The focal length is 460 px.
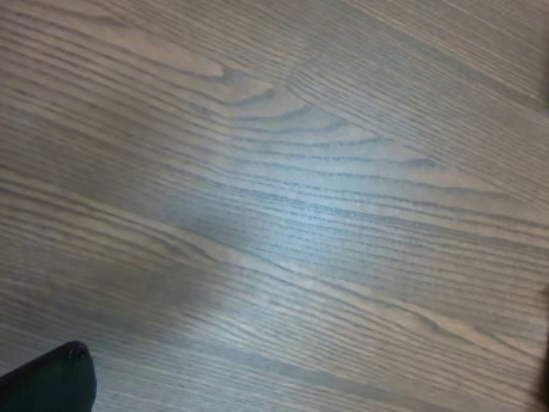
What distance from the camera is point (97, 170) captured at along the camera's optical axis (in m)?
0.327

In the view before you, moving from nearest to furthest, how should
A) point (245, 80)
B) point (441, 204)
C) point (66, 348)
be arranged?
point (66, 348) < point (245, 80) < point (441, 204)

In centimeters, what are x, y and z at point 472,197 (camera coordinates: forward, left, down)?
(37.9, -17.2, -0.7)

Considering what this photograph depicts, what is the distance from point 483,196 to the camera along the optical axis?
381 millimetres

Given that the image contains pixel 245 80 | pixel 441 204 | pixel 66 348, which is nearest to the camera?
pixel 66 348

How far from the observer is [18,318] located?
1.041 ft

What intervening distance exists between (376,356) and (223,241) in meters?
0.154

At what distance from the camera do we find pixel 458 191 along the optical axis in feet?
1.238

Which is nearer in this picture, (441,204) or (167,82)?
(167,82)

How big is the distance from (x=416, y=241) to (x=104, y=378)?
25.4 centimetres

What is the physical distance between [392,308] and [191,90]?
22.9cm

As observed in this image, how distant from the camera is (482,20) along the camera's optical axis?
1.266 ft

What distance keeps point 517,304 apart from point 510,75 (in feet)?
0.679

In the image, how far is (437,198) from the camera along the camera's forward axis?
37.3cm

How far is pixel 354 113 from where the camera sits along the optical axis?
1.187 ft

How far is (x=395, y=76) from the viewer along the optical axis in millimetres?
369

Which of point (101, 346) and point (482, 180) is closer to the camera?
point (101, 346)

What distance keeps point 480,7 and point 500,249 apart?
216mm

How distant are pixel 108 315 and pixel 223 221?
0.101 meters

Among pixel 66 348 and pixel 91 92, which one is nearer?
pixel 66 348

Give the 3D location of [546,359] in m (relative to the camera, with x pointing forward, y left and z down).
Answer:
(0.390, -0.251, 0.141)

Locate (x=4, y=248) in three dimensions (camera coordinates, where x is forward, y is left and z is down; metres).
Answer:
(0.316, 0.174, 0.028)

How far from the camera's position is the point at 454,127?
1.240 ft
